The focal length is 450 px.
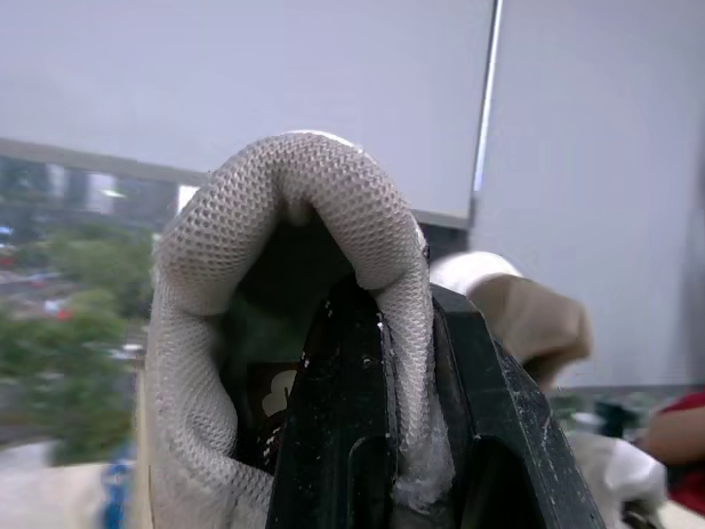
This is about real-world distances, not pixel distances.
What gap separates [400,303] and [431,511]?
1.17 inches

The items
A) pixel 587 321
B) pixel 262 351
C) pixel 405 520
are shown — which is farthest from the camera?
pixel 587 321

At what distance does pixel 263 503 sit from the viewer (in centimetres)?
6.9

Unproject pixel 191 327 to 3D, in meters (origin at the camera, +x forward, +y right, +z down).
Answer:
(0.074, -0.027, 0.010)

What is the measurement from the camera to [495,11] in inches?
44.97

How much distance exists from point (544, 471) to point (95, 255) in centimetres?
93.4

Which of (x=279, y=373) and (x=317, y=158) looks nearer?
(x=317, y=158)

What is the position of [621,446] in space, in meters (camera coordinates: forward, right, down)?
(0.238, 0.146, 0.099)

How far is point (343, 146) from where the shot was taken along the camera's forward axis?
0.219 feet

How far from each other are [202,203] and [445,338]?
4.2cm

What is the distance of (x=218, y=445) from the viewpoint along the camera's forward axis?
2.92 inches

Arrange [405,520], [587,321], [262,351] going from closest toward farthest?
[405,520], [262,351], [587,321]

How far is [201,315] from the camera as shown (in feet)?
0.247

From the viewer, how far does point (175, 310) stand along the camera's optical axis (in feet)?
0.239

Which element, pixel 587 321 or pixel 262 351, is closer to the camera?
pixel 262 351

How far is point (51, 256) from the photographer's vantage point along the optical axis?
817 mm

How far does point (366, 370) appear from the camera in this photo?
0.063 m

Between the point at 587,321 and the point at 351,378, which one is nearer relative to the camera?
the point at 351,378

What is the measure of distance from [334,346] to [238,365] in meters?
0.034

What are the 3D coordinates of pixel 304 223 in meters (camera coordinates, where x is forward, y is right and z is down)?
(0.071, -0.008, -0.007)

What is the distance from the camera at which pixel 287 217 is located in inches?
2.80
